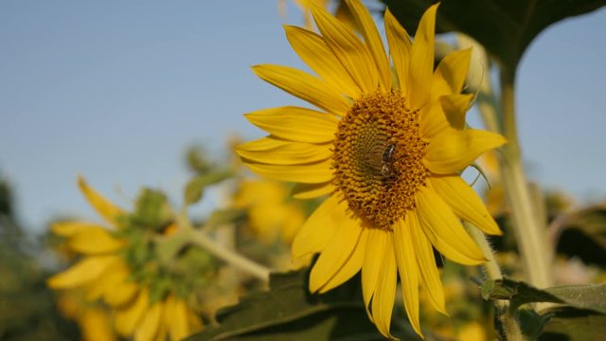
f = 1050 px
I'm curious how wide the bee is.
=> Approx. 5 mm.
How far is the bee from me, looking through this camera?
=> Approx. 397 mm.
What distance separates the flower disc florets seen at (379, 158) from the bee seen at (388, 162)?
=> Approx. 6 mm.
